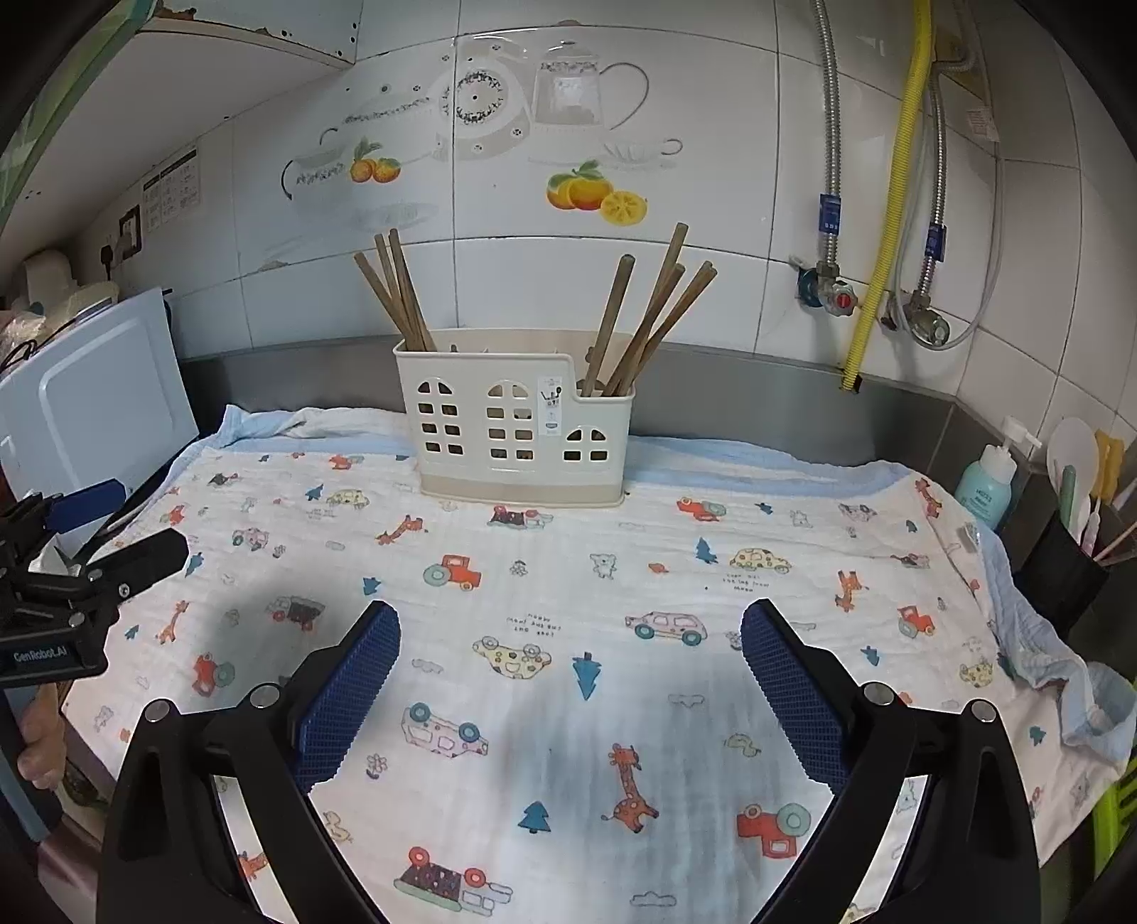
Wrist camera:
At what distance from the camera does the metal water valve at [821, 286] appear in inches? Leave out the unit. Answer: 13.6
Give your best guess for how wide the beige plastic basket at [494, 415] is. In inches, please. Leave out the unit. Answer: 7.4
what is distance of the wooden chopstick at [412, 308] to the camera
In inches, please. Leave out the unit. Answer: 13.6
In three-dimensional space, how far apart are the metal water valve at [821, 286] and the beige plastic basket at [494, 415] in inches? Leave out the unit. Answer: 13.3
